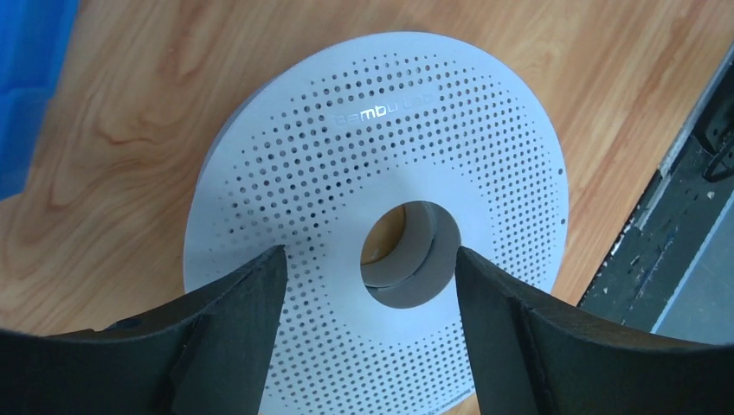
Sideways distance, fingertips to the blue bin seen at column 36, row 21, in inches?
4.4 to the left
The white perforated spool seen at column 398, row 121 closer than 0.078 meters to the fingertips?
Yes.
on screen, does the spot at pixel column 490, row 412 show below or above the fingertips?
Below.
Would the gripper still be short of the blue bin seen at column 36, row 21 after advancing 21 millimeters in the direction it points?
Yes.
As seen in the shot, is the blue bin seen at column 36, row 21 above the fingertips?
Yes.
